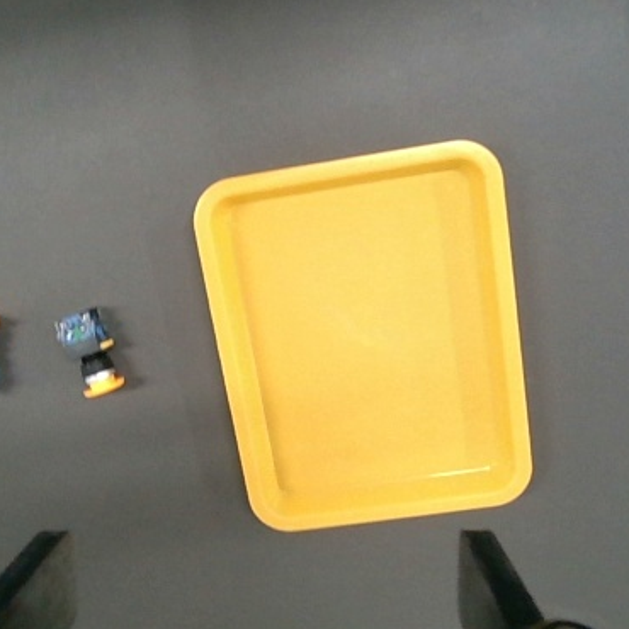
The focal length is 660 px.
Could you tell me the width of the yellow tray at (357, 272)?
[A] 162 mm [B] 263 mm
B
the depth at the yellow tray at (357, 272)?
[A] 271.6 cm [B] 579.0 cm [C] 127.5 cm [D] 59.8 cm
D
